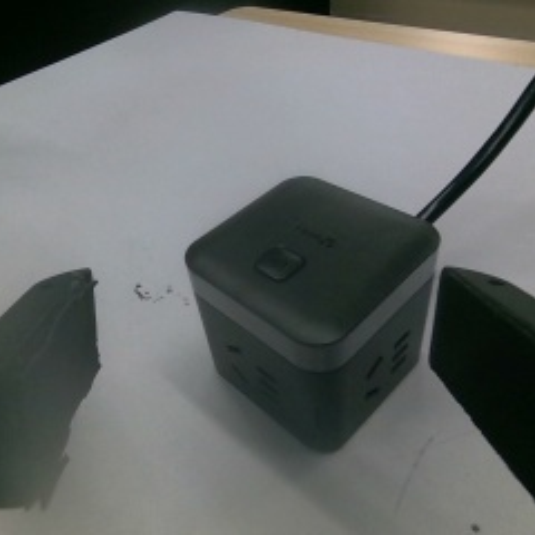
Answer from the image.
The estimated width of the dark cube power socket is 3.1 inches.
